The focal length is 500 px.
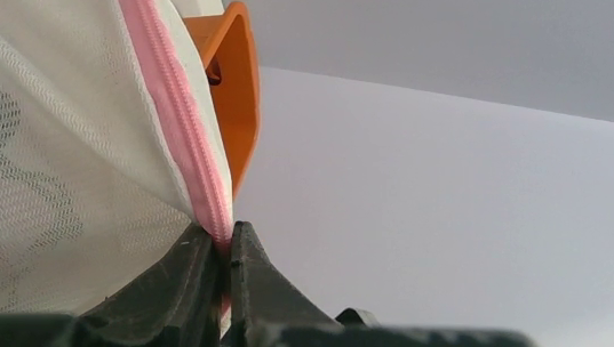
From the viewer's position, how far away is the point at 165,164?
13.4cm

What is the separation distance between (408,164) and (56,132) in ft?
2.71

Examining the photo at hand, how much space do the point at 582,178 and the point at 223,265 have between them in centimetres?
91.4

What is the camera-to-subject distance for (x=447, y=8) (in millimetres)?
796

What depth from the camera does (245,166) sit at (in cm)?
79.0

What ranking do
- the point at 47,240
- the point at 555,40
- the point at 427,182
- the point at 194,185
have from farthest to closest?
the point at 427,182 > the point at 555,40 > the point at 47,240 > the point at 194,185

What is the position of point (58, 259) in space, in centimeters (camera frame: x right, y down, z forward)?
(-8.6, 3.0, 16.2)

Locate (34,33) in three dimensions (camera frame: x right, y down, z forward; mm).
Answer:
(-93, -48, 158)

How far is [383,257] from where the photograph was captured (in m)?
0.87

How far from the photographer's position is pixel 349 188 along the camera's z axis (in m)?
0.93

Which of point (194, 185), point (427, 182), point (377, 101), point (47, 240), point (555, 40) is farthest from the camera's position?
point (377, 101)

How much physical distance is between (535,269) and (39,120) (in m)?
0.84

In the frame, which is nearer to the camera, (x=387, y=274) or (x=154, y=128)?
(x=154, y=128)

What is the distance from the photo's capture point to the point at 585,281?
833 millimetres

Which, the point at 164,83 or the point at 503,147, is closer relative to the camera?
the point at 164,83

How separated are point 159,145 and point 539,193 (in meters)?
0.88

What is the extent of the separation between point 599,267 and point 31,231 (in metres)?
0.89

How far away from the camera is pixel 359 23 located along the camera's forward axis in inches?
34.25

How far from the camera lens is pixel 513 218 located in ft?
2.89

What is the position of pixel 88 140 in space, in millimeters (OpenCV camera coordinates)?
(-69, -10, 149)

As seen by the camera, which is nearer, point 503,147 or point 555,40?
point 555,40

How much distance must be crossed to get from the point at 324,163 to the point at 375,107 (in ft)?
0.51

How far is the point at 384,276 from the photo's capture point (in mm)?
856
